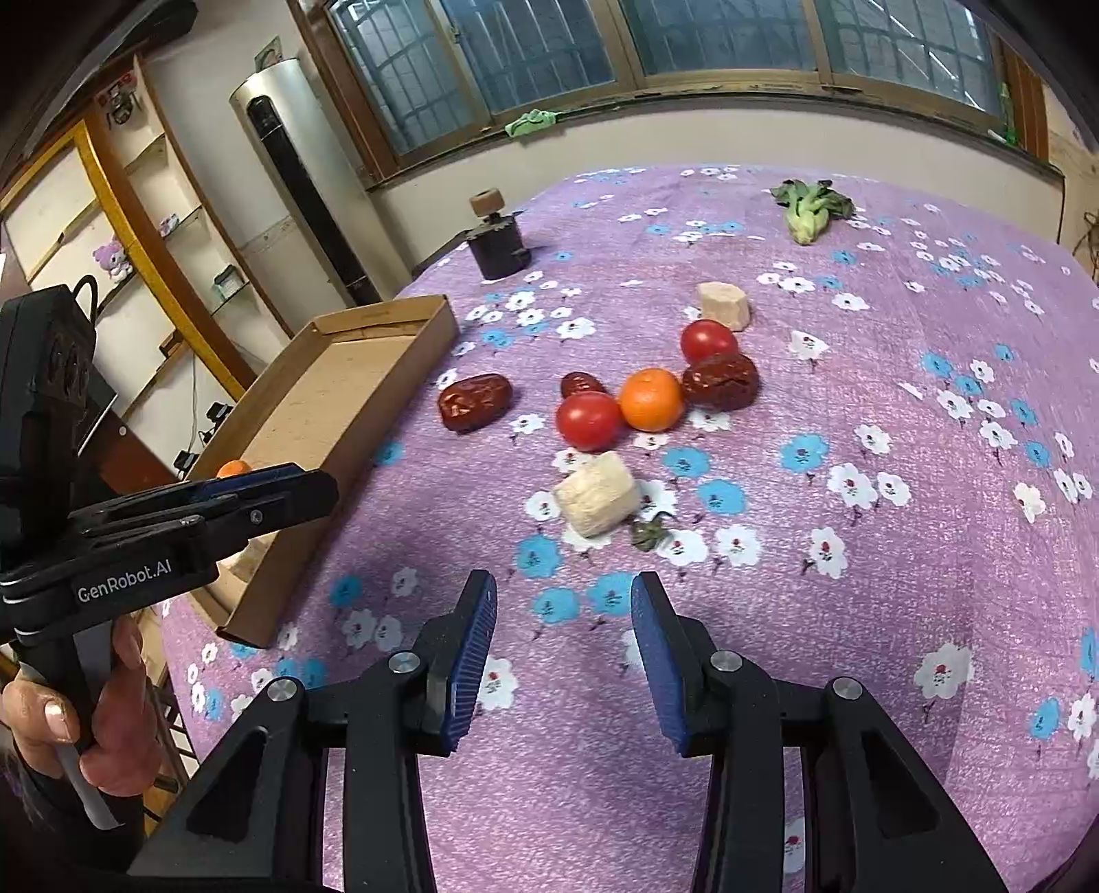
the wrinkled brown-red date seen at (471,404) breadth (cm) ... 3.0
the orange fruit seen at (650,398) measured width (cm) ... 3.1
est. distance the orange fruit seen at (650,398) to the purple flowered cloth seen at (891,522) (cm) ... 12.9
length of the wrinkled brown-red date seen at (471,404) (cm) ... 4.6
farther target (the purple flowered cloth, the wrinkled brown-red date seen at (471,404)) ... wrinkled brown-red date
depth reading for the orange fruit seen at (650,398) (cm) ... 20.0
